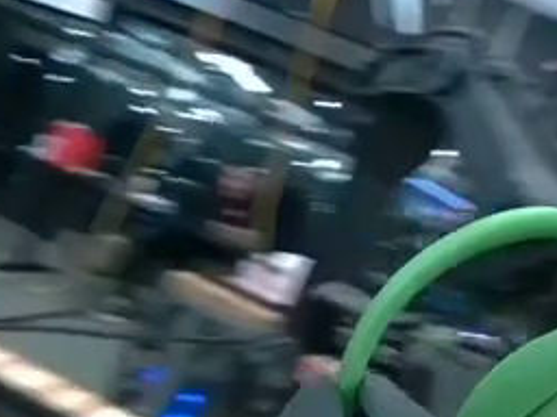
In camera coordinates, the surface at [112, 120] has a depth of 4.9 metres.
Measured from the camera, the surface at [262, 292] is 2.1 metres away.
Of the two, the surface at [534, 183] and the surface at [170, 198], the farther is the surface at [170, 198].
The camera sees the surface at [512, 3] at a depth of 4.2 metres.
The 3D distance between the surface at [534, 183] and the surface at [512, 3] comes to 4.2 metres.
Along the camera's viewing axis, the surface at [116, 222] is 4.1 metres out.
